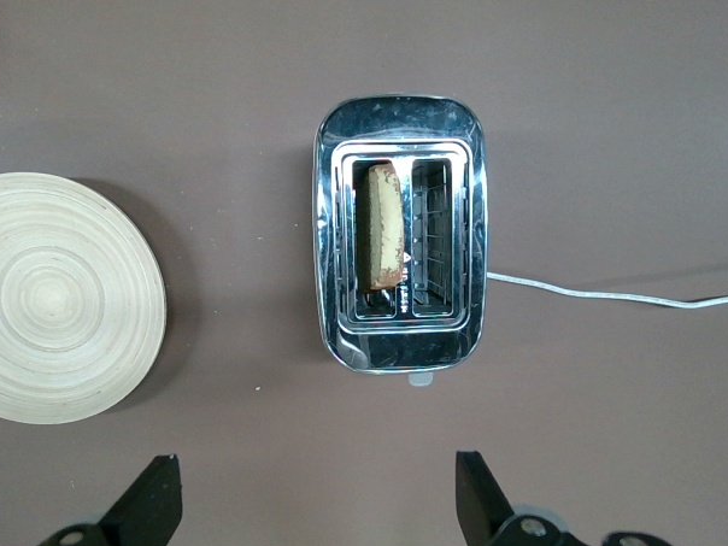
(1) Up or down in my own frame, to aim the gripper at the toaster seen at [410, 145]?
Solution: Up.
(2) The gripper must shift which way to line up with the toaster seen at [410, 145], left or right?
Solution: Right.
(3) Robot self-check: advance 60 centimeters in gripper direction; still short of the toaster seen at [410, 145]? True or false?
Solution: False.
